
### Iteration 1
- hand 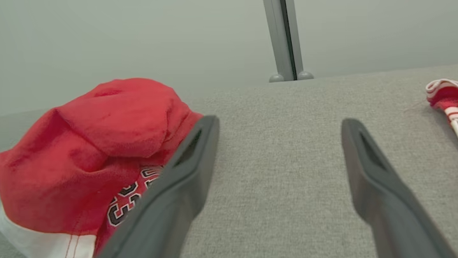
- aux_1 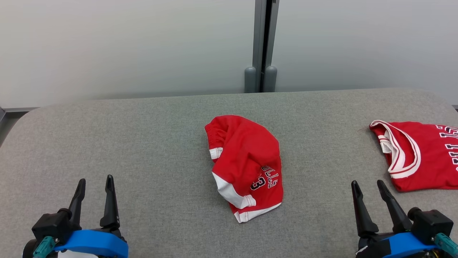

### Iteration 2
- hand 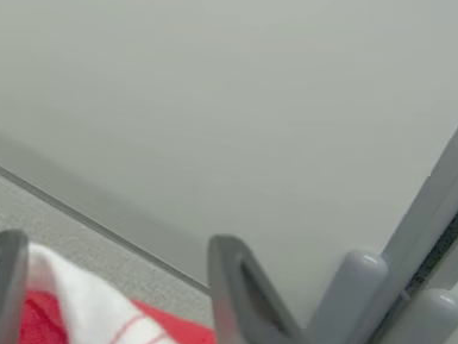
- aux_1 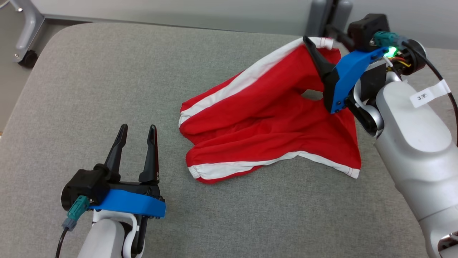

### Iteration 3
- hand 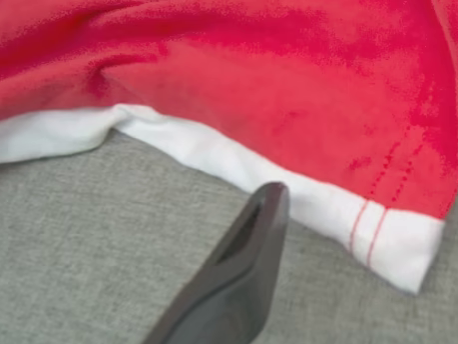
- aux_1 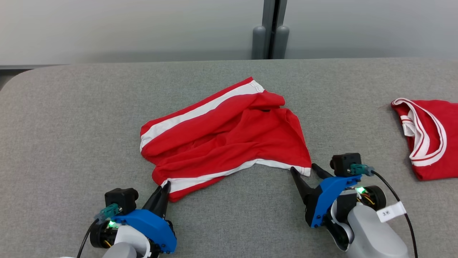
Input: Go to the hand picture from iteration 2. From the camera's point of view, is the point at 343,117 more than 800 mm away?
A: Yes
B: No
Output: B: No
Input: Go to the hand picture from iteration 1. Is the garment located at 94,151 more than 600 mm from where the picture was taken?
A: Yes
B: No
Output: B: No
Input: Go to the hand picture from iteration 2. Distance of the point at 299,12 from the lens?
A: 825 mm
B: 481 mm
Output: B: 481 mm
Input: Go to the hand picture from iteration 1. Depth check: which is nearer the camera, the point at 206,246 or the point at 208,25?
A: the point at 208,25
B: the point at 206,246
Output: B: the point at 206,246
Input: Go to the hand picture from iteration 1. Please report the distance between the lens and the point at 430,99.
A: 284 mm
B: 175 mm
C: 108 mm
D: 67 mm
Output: A: 284 mm
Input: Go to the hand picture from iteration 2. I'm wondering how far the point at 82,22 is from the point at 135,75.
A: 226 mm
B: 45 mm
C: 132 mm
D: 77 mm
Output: D: 77 mm
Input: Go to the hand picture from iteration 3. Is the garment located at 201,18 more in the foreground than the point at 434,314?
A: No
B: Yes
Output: A: No
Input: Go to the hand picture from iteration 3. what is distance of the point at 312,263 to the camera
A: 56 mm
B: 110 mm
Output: B: 110 mm
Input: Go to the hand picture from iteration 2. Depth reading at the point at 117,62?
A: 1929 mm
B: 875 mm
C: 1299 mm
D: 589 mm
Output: D: 589 mm
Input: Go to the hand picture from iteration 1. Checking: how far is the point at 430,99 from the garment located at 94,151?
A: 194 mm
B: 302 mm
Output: B: 302 mm
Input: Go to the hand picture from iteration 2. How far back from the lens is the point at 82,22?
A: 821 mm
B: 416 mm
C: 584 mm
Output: C: 584 mm
